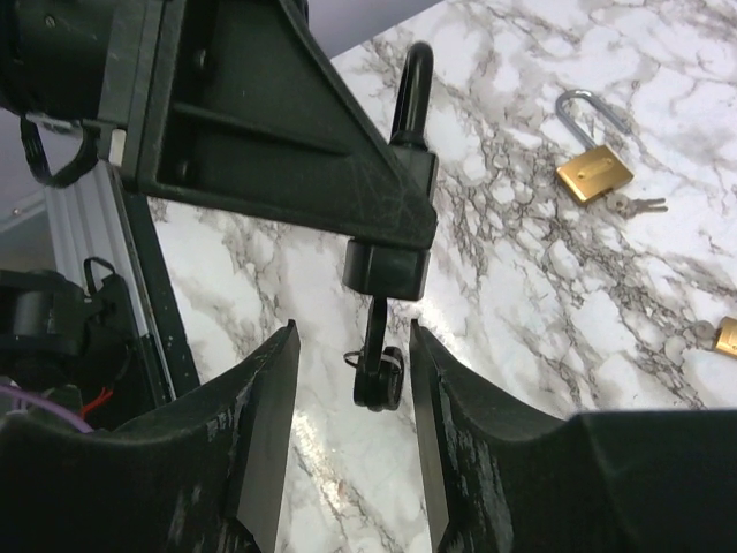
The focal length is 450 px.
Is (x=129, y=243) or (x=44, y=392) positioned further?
(x=129, y=243)

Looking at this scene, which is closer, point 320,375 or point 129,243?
point 320,375

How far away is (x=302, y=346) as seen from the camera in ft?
1.450

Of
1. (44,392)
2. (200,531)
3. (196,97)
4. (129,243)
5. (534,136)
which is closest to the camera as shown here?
(200,531)

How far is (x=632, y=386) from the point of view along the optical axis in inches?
14.58

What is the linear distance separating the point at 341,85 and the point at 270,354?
3.02 inches

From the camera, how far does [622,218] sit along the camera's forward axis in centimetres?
42.7

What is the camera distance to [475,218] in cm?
45.8

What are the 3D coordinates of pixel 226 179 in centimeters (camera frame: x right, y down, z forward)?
(-4.2, -2.9, 12.9)

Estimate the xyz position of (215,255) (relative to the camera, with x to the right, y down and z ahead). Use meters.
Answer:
(-0.173, -0.027, 0.503)

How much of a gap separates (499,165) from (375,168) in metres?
0.378

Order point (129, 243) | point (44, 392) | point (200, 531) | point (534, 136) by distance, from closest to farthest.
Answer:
1. point (200, 531)
2. point (44, 392)
3. point (534, 136)
4. point (129, 243)

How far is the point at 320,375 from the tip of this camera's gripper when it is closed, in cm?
29.0

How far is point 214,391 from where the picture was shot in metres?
0.093

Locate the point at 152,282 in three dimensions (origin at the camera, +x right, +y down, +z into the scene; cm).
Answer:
(-24.8, 0.4, 50.9)

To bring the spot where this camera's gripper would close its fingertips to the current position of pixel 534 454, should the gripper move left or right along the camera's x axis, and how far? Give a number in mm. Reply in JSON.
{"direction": "right", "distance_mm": 21}

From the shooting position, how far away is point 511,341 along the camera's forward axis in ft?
1.325

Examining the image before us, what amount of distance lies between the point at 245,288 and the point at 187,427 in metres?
0.420

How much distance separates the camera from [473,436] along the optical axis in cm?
6.4

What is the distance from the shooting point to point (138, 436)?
0.065 meters

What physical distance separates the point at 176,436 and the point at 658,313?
0.425 metres

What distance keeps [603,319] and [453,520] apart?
37.9 cm

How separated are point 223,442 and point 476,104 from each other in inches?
20.27

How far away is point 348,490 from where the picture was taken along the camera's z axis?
1.258ft

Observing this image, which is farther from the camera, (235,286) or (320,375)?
(235,286)

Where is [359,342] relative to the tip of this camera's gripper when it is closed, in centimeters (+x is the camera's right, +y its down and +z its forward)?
(-0.5, 4.1, 28.2)

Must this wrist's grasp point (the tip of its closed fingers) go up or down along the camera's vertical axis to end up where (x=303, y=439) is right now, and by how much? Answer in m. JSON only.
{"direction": "down", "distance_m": 0.125}
